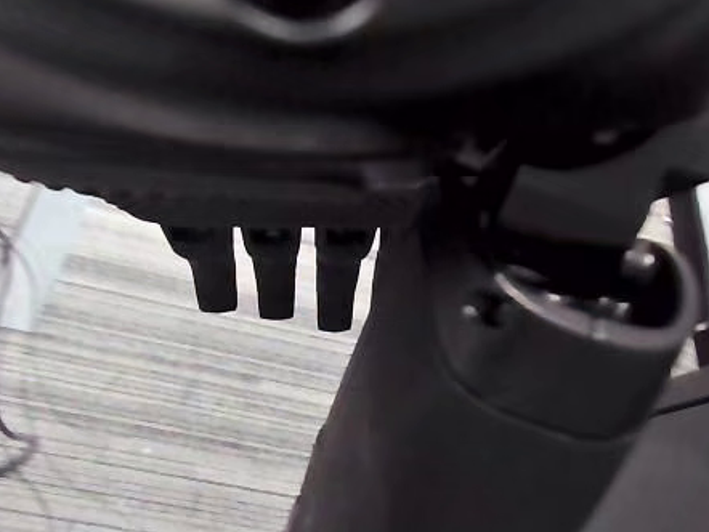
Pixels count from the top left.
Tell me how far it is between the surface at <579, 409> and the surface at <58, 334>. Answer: ~673 millimetres
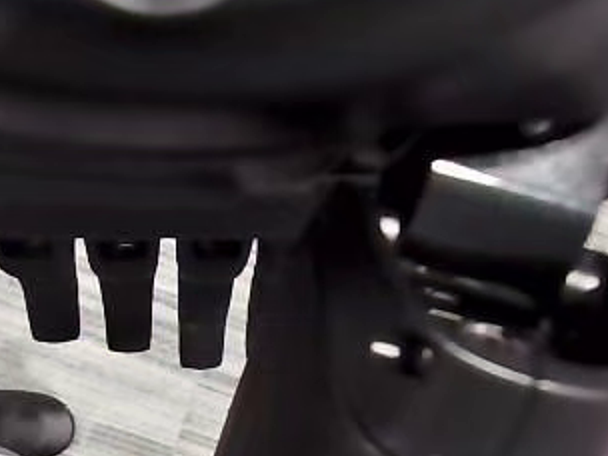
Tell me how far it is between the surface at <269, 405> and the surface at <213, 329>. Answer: ~97 millimetres
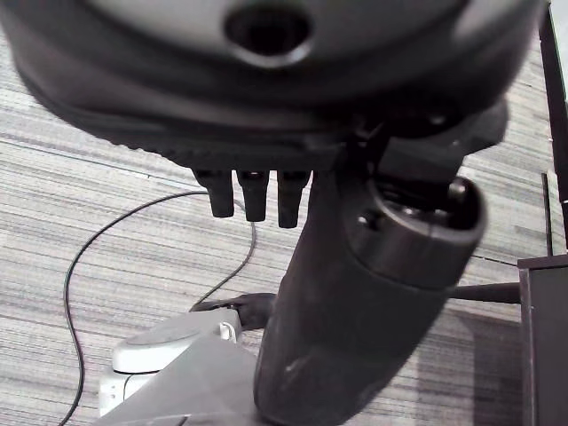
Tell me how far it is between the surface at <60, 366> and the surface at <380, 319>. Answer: ~707 millimetres
